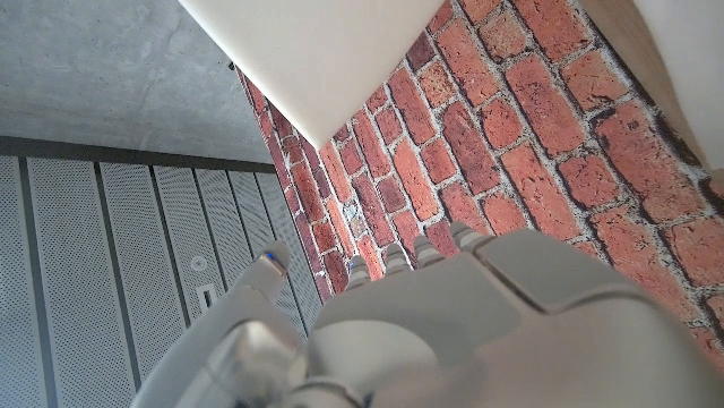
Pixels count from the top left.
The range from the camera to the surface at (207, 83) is 43.7 in.
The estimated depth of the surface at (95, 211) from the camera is 41.0 in.
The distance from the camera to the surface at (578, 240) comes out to 17.4 in.
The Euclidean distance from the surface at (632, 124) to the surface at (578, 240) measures 7.3 in.
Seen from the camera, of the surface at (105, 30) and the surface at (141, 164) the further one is the surface at (141, 164).
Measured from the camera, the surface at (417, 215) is 23.9 in away.
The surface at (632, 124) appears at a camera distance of 15.7 in.
